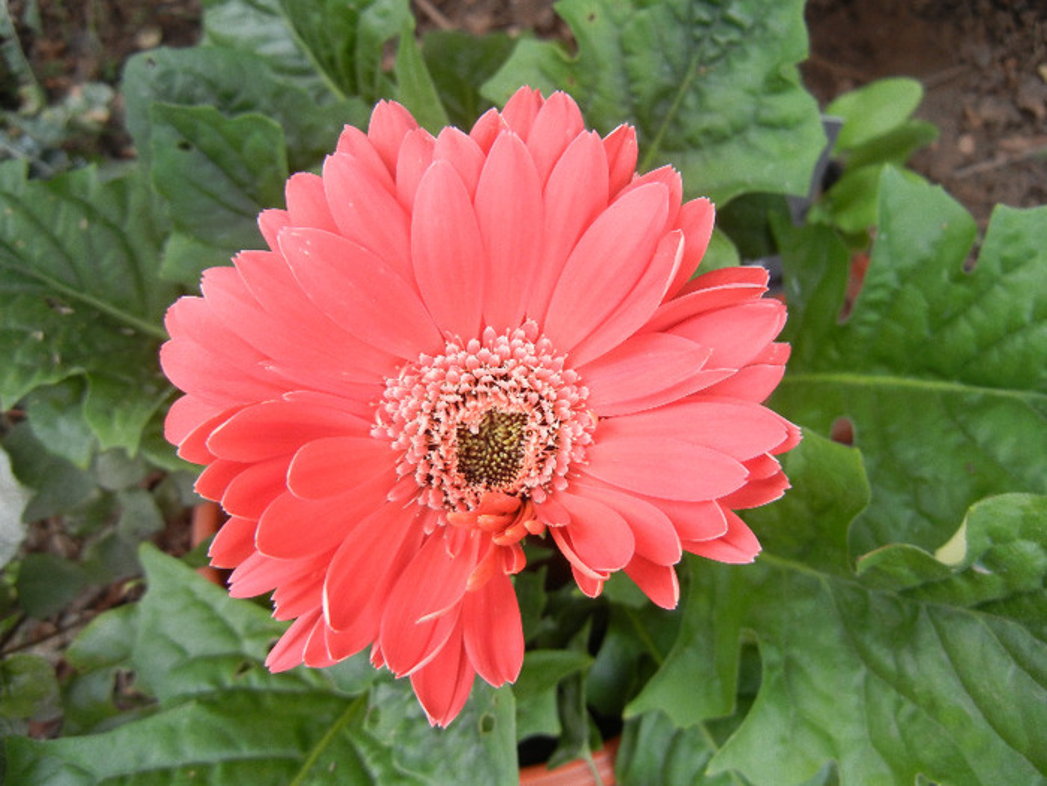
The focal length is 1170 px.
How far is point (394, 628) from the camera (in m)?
0.17
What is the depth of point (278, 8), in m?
0.24
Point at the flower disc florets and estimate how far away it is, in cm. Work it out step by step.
Location: (486, 419)
Opposite edges: (376, 434), (585, 400)
Apparent span = sqrt((585 - 376)^2 + (434 - 400)^2) = 212 px
Actual span: about 3.5 cm
Depth = focal length * actual span / apparent span = 1170 * 3.5 / 212 = 19.3 cm
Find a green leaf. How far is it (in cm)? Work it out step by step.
Location: (727, 590)
Opposite edges: (634, 716), (850, 449)
Apparent span = sqrt((850 - 634)^2 + (716 - 449)^2) = 343 px
Actual span: about 5.8 cm
Depth = focal length * actual span / apparent span = 1170 * 5.8 / 343 = 19.8 cm
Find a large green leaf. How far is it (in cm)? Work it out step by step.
Location: (214, 183)
Opposite edges: (198, 280), (220, 113)
Apparent span = sqrt((220 - 198)^2 + (280 - 113)^2) = 168 px
Actual span: about 3.1 cm
Depth = focal length * actual span / apparent span = 1170 * 3.1 / 168 = 21.6 cm
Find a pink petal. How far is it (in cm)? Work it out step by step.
Location: (509, 229)
Opposite edges: (506, 328), (510, 133)
Apparent span = sqrt((510 - 506)^2 + (328 - 133)^2) = 195 px
Actual span: about 2.9 cm
Depth = focal length * actual span / apparent span = 1170 * 2.9 / 195 = 17.4 cm
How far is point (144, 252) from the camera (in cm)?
23.1
